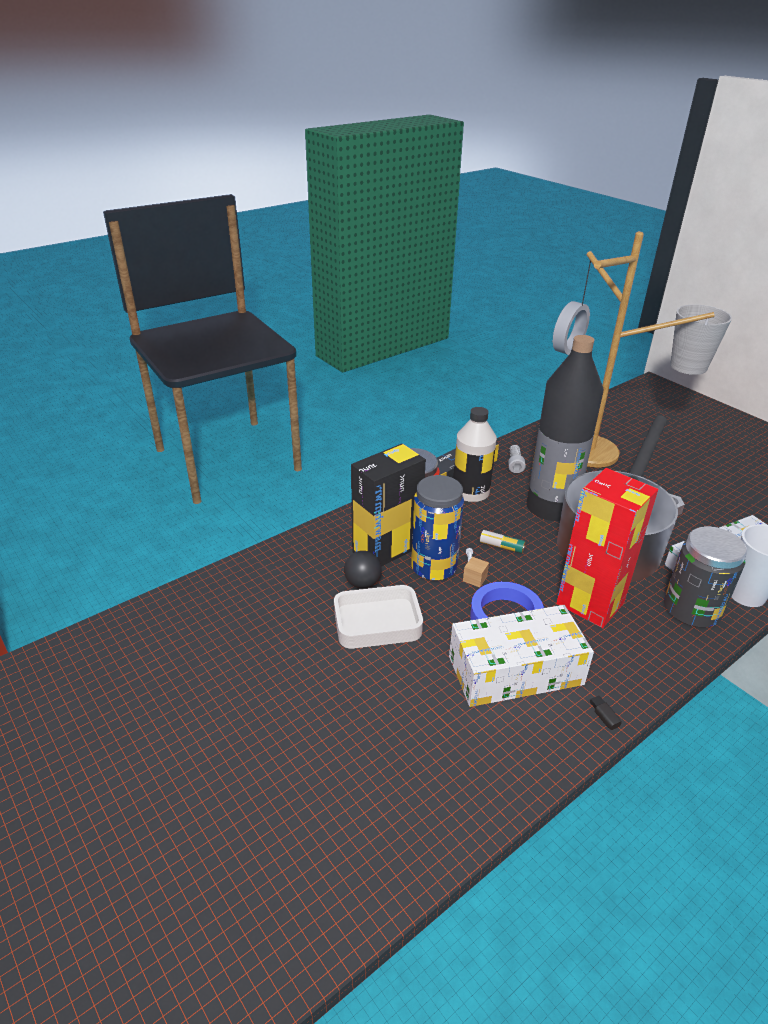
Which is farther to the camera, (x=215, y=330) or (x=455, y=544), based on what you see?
(x=215, y=330)

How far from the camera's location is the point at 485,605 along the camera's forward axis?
1.056 meters

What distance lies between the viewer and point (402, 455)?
1065 millimetres

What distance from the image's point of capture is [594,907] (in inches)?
54.46

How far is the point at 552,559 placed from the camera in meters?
1.141

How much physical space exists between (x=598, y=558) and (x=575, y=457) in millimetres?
231

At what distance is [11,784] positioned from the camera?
32.09 inches

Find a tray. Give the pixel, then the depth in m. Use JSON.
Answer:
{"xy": [377, 616], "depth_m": 1.031}

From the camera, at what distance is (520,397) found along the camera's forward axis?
3040 millimetres

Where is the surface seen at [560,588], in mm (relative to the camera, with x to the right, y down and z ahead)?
(257, 111, 1040)

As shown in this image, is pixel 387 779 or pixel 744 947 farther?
pixel 744 947

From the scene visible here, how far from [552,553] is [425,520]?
0.252 m

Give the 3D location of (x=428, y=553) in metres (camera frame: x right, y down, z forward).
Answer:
(0.066, 0.062, 1.061)

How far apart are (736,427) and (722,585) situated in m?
0.642

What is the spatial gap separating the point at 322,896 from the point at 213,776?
0.190m

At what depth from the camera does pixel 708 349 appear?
4.084 feet

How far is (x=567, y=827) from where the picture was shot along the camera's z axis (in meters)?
1.512

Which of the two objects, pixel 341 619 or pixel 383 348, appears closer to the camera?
pixel 341 619
